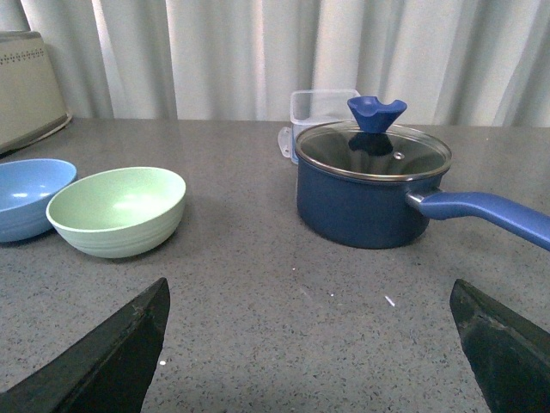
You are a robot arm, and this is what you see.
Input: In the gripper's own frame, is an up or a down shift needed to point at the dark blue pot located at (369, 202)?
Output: down
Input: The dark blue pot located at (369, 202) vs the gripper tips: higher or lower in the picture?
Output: higher
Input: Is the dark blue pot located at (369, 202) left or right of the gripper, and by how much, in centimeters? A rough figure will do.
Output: right: 8 centimeters
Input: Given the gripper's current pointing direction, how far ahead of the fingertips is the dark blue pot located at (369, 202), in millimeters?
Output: 217 millimeters
